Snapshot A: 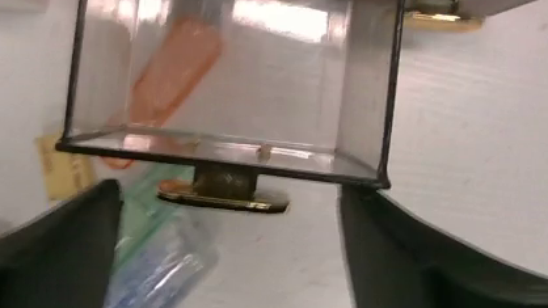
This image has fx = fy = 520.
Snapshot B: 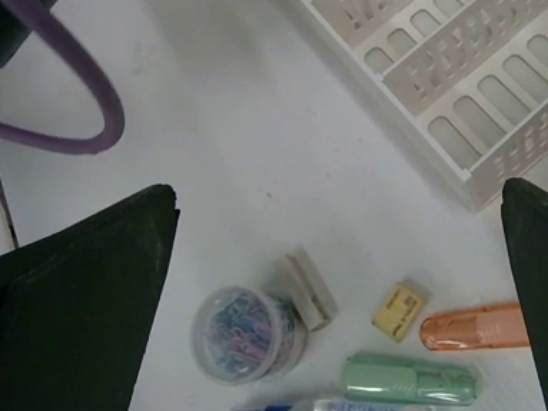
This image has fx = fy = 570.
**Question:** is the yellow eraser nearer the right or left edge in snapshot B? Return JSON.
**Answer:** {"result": "right"}

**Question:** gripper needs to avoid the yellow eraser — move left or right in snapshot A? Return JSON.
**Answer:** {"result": "right"}

